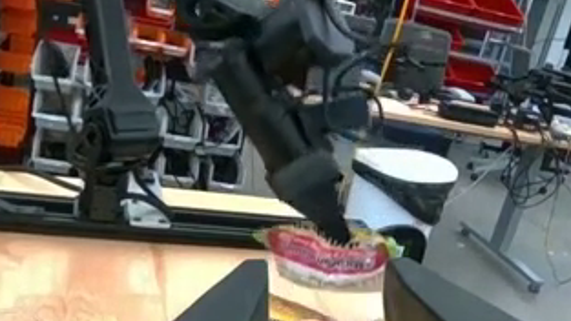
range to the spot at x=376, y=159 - 2.3 meters
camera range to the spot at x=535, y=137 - 2.6 meters
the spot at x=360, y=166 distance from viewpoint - 2.3 meters
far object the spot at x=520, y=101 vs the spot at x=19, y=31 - the spot at x=520, y=101
